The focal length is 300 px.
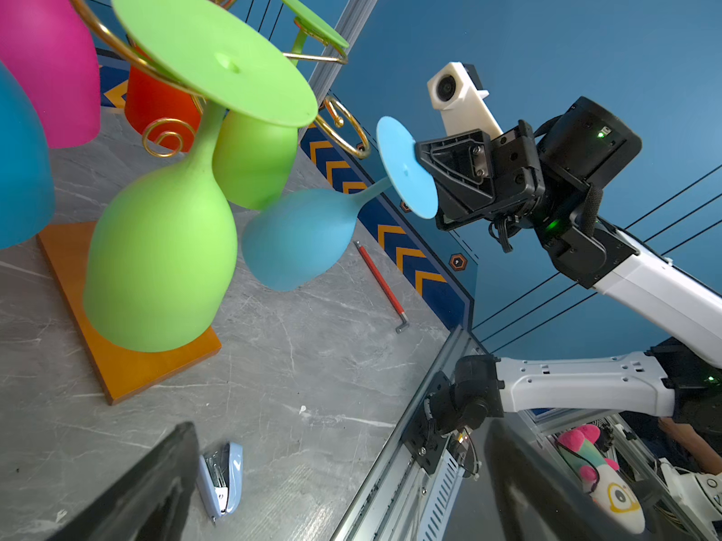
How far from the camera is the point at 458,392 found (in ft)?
1.628

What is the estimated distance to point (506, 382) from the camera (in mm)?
468

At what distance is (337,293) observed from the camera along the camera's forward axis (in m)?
0.608

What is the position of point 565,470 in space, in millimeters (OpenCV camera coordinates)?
(475, 437, 746)

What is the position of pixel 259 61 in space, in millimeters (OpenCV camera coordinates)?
(-45, -86, 130)

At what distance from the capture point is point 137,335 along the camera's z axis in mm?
169

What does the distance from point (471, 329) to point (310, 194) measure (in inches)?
27.12

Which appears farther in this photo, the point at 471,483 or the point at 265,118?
the point at 471,483

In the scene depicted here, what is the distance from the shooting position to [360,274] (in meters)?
0.695

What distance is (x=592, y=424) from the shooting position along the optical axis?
835 mm

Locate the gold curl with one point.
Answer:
(343, 129)

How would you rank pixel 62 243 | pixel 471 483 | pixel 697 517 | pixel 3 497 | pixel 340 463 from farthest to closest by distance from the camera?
pixel 697 517
pixel 471 483
pixel 340 463
pixel 62 243
pixel 3 497

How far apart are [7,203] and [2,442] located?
218 millimetres

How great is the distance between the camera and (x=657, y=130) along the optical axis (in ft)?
1.854

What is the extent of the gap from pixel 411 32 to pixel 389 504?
0.888 metres

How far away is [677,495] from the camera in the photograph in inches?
39.89

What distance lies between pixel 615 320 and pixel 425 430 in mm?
466

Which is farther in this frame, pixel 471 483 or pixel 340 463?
pixel 471 483
